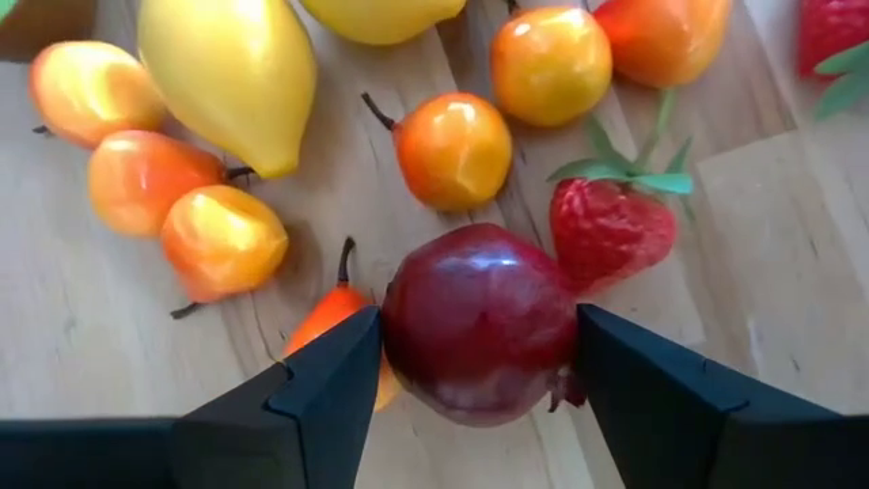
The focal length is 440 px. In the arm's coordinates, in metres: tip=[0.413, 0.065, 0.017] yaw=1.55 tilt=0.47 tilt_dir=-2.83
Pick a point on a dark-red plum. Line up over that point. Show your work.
Dark-red plum: pixel (478, 344)
Going straight down, the gripper lands at: (486, 320)
Error right in the image ≈ -0.001 m
Error up in the image ≈ -0.004 m
Image right, in the arm's axes = (cos(yaw), sin(yaw)) = (cos(1.55), sin(1.55)) = (0.021, 1.000)
Image up, in the arm's axes = (-sin(yaw), cos(yaw)) = (-1.000, 0.021)
Move = error right * image right + error up * image up = -0.001 * (0.021, 1.000) + (-0.004) * (-1.000, 0.021) = (0.004, -0.001) m
Goal = tip + move = (0.413, 0.065) + (0.004, -0.001) = (0.417, 0.064) m
Length of the move = sqrt(0.004^2 + (-0.001)^2) = 0.004 m
Already lined up (within 0.02 m)? 0.004 < 0.02, so yes
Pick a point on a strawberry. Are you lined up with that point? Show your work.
Strawberry: pixel (607, 227)
Going straight down, the gripper lands at: (486, 320)
Error right in the image ≈ 0.028 m
Error up in the image ≈ 0.022 m
Image right, in the arm's axes = (cos(yaw), sin(yaw)) = (cos(1.55), sin(1.55)) = (0.021, 1.000)
Image up, in the arm's axes = (-sin(yaw), cos(yaw)) = (-1.000, 0.021)
Move = error right * image right + error up * image up = 0.028 * (0.021, 1.000) + 0.022 * (-1.000, 0.021) = (-0.021, 0.028) m
Goal = tip + move = (0.413, 0.065) + (-0.021, 0.028) = (0.392, 0.093) m
Length of the move = sqrt((-0.021)^2 + 0.028^2) = 0.035 m
Lined up (within 0.02 m)? 0.035 >= 0.02, so no
